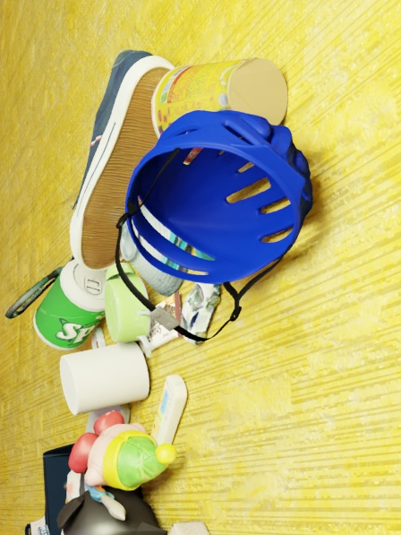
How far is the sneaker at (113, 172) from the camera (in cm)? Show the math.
Edge pixels: (146, 51), (85, 266)
Physical size across the view ~ 28.8 cm
Size in the image = sqrt((146 - 85)**2 + (266 - 51)**2) = 223 px
Focal length ~ 820 px
Depth = focal length * physical size / size in the image = 820 * 28.8 / 223 = 105.9 cm
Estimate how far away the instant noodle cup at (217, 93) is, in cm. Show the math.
Edge pixels: (151, 101), (288, 89)
Physical size across the view ~ 13.2 cm
Size in the image = sqrt((288 - 151)**2 + (101 - 89)**2) = 138 px
Depth = focal length * physical size / size in the image = 820 * 13.2 / 138 = 78.4 cm
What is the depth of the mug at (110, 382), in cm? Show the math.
Edge pixels: (62, 386), (148, 368)
Physical size across the view ~ 11.6 cm
Size in the image = sqrt((148 - 62)**2 + (386 - 368)**2) = 88 px
Depth = focal length * physical size / size in the image = 820 * 11.6 / 88 = 108.1 cm
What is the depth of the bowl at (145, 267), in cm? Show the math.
Edge pixels: (161, 224), (161, 295)
Physical size across the view ~ 8.7 cm
Size in the image = 295 - 224 = 71 px
Depth = focal length * physical size / size in the image = 820 * 8.7 / 71 = 100.5 cm
